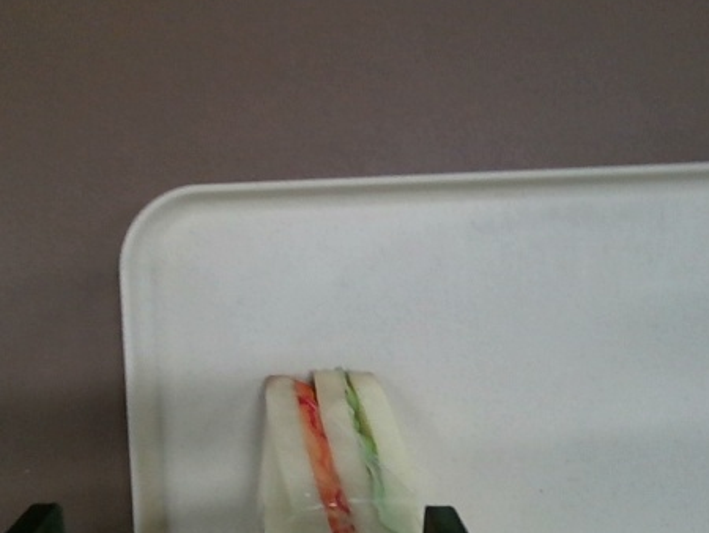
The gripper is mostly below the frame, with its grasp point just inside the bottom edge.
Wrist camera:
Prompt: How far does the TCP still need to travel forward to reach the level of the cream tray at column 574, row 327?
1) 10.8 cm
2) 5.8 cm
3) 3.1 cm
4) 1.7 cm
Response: 1

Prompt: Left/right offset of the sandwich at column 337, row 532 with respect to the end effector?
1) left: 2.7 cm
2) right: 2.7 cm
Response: 2

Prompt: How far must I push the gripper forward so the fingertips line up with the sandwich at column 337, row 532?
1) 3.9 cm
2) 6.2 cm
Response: 1

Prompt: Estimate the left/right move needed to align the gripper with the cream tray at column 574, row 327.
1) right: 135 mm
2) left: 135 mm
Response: 1

